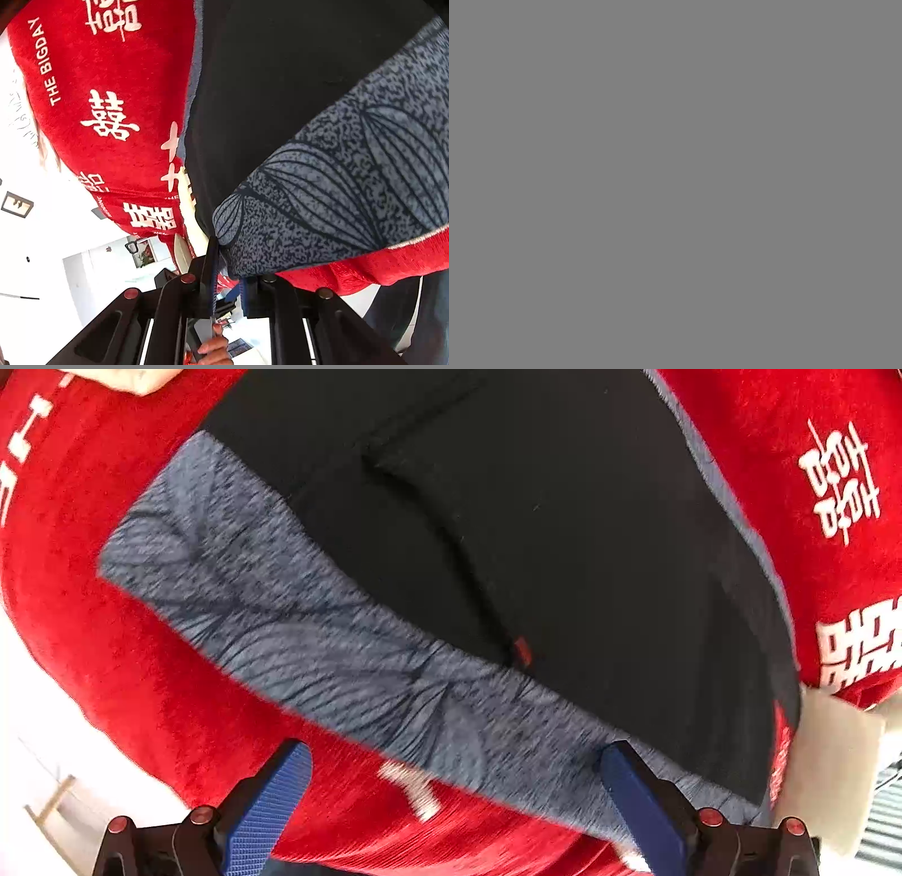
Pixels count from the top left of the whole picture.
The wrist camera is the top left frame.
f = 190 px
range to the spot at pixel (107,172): 656 millimetres
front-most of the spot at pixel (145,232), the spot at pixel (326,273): the spot at pixel (326,273)
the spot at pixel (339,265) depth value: 134 millimetres
